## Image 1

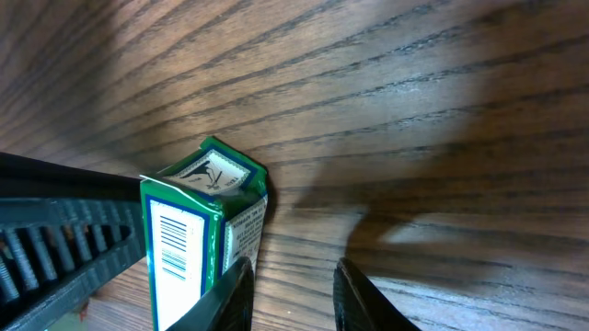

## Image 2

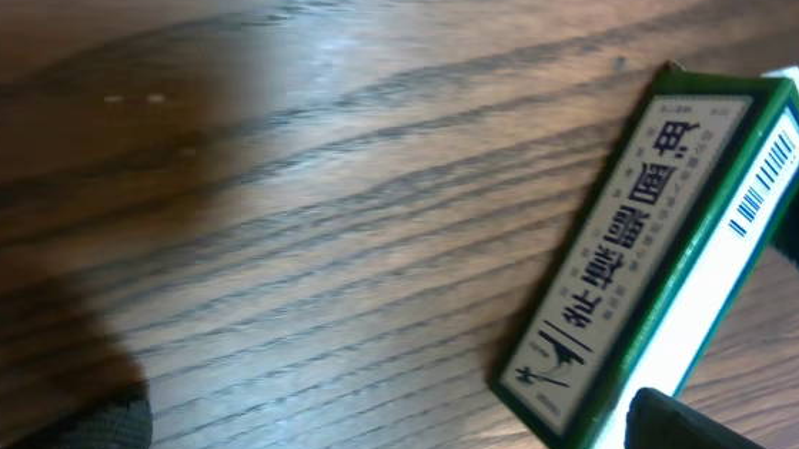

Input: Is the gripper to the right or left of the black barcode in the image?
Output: left
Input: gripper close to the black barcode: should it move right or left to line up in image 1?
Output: left
